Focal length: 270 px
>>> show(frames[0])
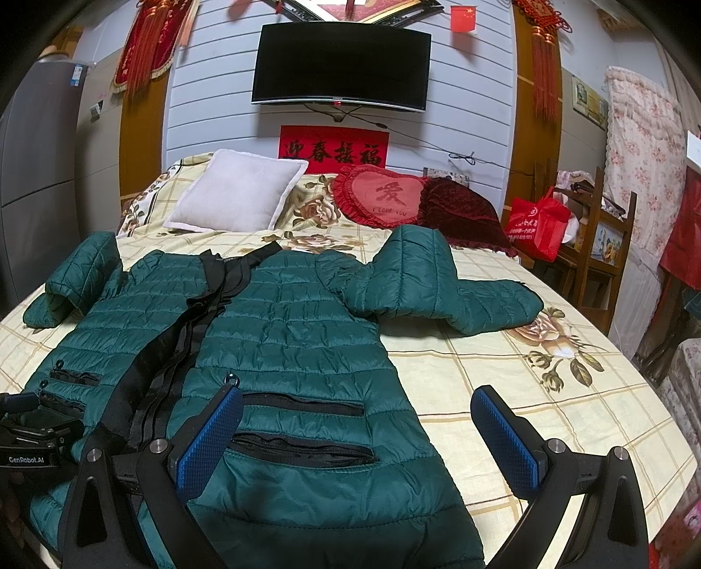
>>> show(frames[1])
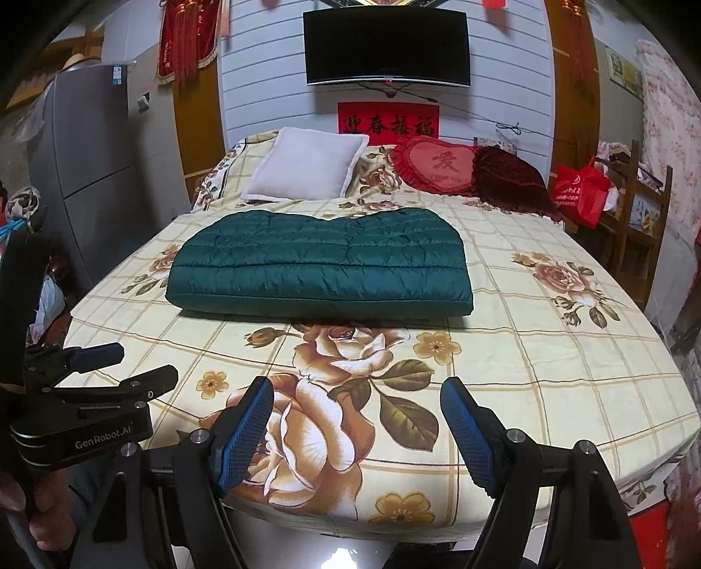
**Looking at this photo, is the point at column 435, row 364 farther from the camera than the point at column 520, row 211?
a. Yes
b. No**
b.

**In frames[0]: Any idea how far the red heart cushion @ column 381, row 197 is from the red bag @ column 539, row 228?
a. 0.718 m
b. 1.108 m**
a.

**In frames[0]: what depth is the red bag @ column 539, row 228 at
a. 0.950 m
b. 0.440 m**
a.

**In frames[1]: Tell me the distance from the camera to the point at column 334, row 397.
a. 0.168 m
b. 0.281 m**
b.

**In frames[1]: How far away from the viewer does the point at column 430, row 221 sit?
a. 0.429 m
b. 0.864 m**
a.

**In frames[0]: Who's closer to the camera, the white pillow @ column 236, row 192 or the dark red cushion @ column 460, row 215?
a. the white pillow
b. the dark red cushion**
a.

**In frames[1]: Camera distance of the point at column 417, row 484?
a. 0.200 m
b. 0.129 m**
a.

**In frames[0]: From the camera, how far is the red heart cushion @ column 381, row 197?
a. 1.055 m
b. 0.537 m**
a.

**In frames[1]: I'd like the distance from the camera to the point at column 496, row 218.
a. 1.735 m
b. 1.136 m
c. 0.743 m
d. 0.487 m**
c.

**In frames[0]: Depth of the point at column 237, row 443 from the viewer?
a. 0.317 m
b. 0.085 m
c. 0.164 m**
c.

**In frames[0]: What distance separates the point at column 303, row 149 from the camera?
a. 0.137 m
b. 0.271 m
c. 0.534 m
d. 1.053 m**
d.

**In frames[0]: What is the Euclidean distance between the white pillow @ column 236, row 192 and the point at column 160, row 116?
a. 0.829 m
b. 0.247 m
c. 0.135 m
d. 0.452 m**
a.

